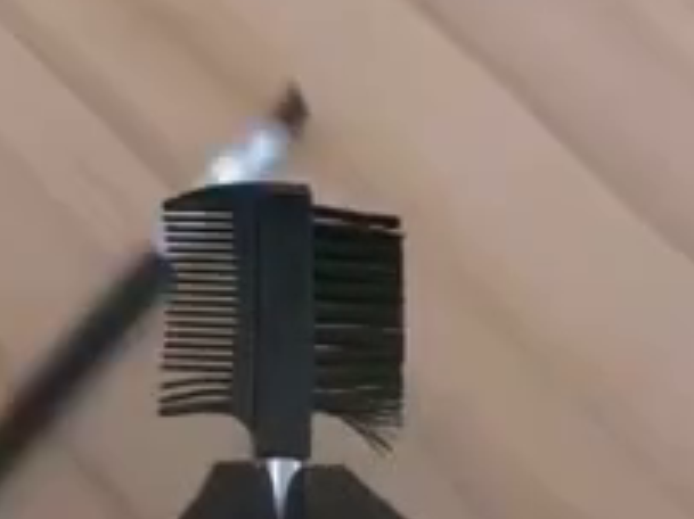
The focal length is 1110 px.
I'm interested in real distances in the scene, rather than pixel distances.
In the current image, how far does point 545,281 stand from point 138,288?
63 millimetres

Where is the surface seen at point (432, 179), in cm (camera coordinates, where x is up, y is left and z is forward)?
(1.3, -1.3, 18.3)

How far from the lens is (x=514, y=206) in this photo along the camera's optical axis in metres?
0.184

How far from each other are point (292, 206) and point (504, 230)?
6.9 centimetres

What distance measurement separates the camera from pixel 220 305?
118 millimetres

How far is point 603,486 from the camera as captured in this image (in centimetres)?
16.5

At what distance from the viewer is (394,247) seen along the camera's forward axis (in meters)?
0.125

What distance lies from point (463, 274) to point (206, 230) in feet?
0.212

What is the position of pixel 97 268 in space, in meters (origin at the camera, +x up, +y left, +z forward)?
(-0.001, 0.038, 0.163)

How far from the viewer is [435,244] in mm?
178

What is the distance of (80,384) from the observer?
0.154 meters

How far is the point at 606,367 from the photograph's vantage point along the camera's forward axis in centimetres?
17.4

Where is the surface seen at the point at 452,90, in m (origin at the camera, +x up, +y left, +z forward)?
(0.028, -0.017, 0.192)

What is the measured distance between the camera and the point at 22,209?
165 mm

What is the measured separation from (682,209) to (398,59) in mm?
52

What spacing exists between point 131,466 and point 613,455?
0.230 ft

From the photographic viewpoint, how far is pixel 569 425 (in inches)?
6.63

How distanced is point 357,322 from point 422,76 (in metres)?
0.081
